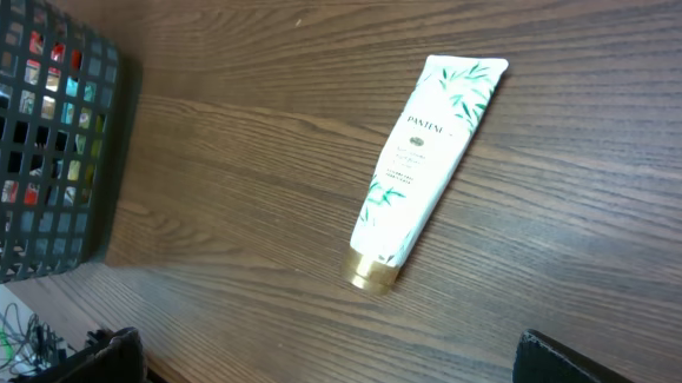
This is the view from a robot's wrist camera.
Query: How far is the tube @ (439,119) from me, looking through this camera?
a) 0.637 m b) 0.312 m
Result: b)
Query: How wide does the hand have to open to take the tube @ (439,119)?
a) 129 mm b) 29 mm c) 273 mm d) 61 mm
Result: d)
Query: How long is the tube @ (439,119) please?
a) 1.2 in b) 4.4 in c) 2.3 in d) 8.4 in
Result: d)
